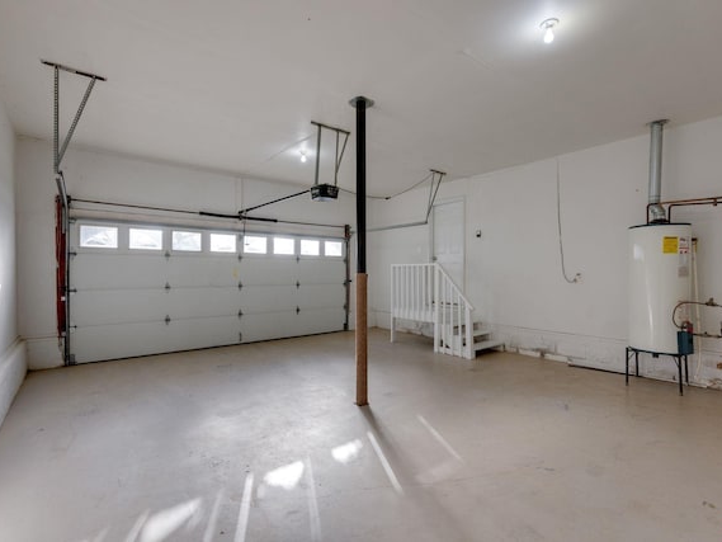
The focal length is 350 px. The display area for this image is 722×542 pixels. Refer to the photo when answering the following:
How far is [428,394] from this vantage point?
12.4ft

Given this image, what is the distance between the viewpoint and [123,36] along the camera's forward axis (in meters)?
2.64

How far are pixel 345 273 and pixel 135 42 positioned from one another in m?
5.73

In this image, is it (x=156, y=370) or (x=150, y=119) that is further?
(x=156, y=370)

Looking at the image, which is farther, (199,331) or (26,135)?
(199,331)

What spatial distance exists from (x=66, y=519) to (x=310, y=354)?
3847mm

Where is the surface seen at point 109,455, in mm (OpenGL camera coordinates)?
(-1804, -1326, -2604)

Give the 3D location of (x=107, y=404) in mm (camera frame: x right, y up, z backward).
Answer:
(-2528, -1331, -3613)

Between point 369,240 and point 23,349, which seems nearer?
point 23,349

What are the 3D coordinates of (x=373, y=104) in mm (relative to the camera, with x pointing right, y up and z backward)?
(137, 1708, -3628)

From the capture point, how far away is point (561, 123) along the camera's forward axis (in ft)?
13.2

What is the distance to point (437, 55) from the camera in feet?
9.13

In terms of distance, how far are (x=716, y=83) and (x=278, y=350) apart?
20.5ft

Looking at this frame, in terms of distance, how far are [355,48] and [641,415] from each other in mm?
3988

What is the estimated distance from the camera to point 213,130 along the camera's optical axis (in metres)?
4.37

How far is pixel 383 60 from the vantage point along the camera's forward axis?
2.87 meters

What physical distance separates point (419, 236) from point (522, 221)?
2.25 metres

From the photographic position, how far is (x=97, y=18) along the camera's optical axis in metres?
2.46

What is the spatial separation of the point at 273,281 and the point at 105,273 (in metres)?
2.63

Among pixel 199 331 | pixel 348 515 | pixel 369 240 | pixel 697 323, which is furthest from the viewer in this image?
pixel 369 240

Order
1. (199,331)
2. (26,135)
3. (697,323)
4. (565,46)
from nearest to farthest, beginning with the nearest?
(565,46), (697,323), (26,135), (199,331)

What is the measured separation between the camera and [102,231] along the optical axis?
17.7ft

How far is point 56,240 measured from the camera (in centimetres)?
498
